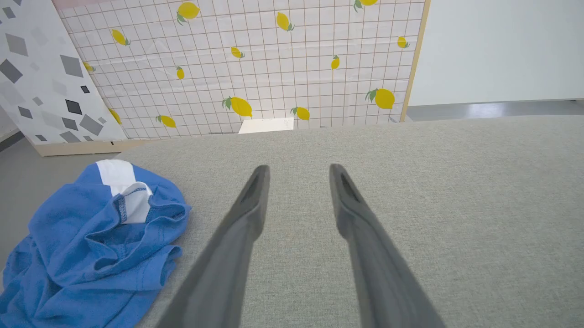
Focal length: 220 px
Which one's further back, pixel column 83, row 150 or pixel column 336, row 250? Pixel column 83, row 150
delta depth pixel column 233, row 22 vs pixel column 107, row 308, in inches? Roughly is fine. About 22 inches
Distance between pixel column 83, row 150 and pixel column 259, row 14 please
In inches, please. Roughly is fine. About 44 inches
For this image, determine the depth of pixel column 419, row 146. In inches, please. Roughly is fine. About 14 inches
